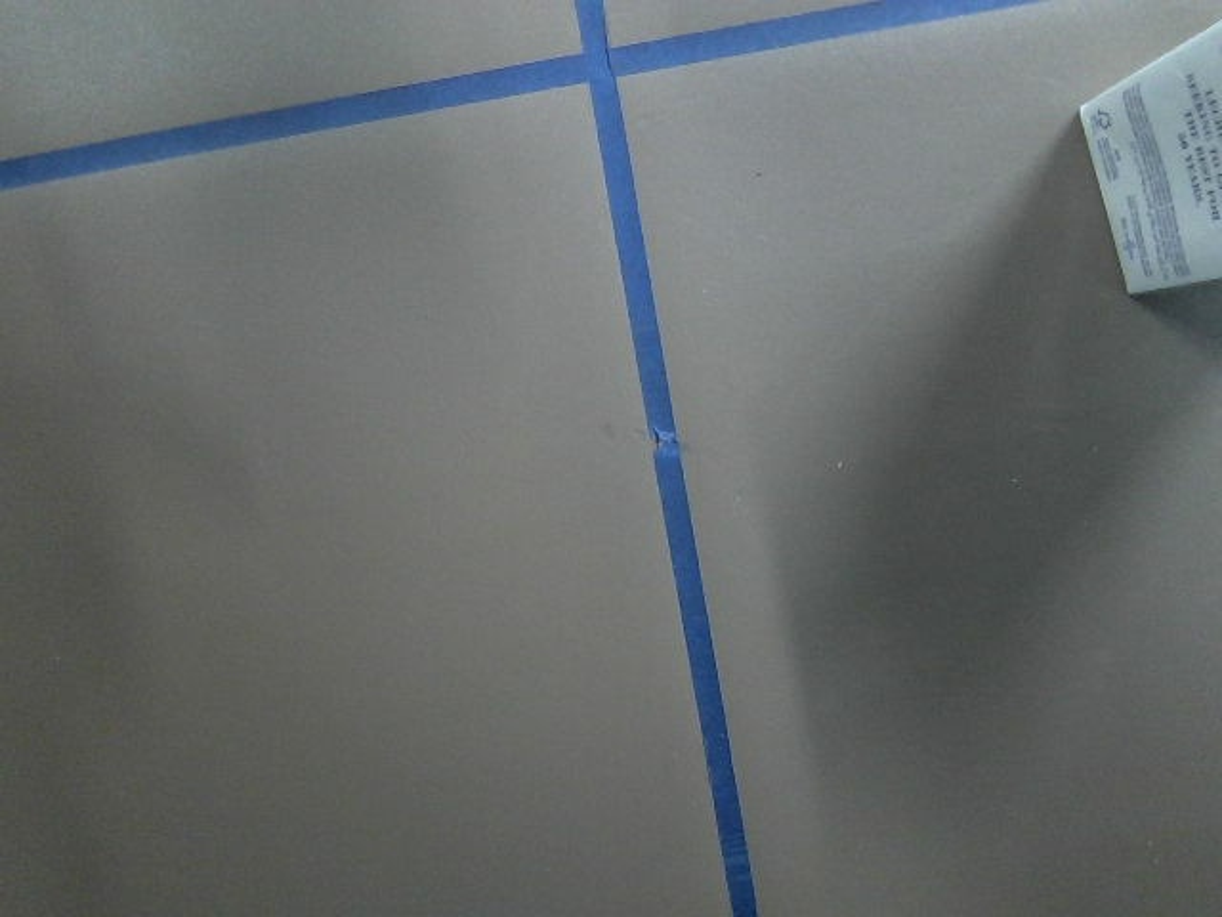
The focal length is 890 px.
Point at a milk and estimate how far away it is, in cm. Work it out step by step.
Position in the image: (1165, 182)
Edge pixels: (1150, 63), (1150, 291)
Apparent size = 291 - 63 = 228 px
Real size ~ 7.6 cm
Distance from the camera = focal length * real size / apparent size = 890 * 7.6 / 228 = 29.7 cm
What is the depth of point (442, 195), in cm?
31.8
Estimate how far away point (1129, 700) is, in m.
0.34
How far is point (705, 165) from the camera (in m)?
0.32
